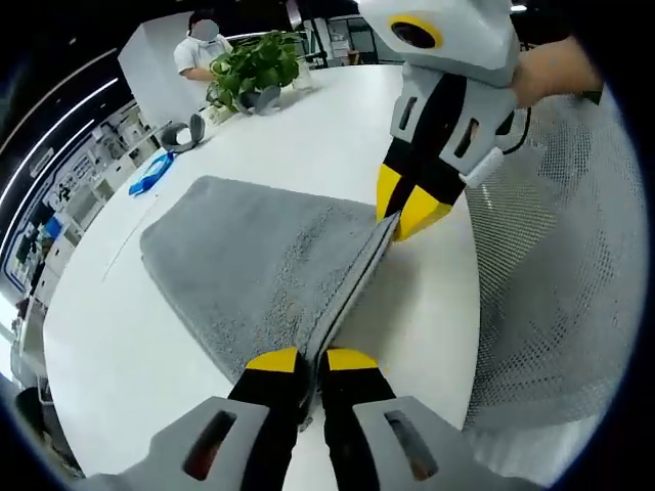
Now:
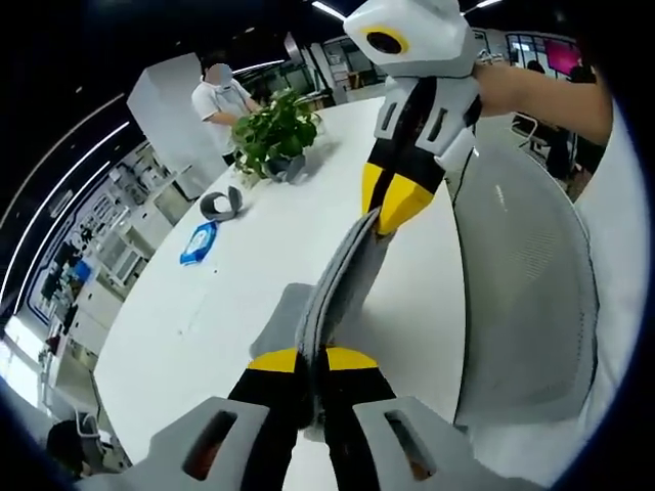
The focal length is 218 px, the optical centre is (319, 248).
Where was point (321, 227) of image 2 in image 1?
[281, 143]
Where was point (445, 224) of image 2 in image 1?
hidden
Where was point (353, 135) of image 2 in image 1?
[338, 84]
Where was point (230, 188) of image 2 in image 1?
[193, 116]
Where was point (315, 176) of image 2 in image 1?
[289, 110]
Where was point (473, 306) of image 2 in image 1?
[483, 233]
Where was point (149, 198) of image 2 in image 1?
[126, 152]
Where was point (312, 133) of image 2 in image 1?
[294, 72]
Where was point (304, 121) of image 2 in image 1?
[287, 57]
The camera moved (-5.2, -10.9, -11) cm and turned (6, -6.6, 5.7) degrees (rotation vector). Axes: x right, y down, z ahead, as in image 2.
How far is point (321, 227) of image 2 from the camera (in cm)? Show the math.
Same point in image 1: (281, 143)
Lens distortion: too large to triangulate
Depth ≈ 52.4 cm
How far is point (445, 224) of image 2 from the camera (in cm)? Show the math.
Same point in image 1: hidden, so can't triangulate
Depth ≈ 39.8 cm
